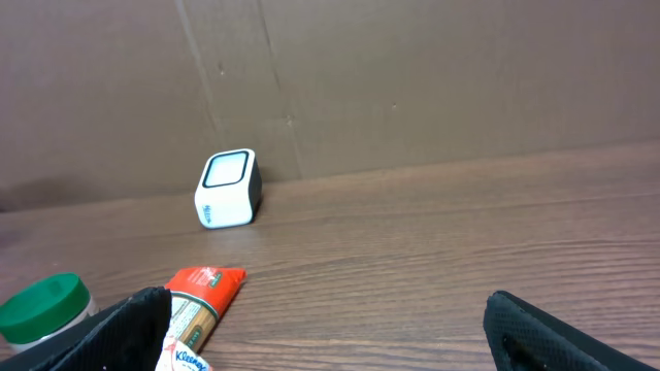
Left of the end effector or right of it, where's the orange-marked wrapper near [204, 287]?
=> Left
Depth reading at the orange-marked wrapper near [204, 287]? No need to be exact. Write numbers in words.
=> Thirty-six centimetres
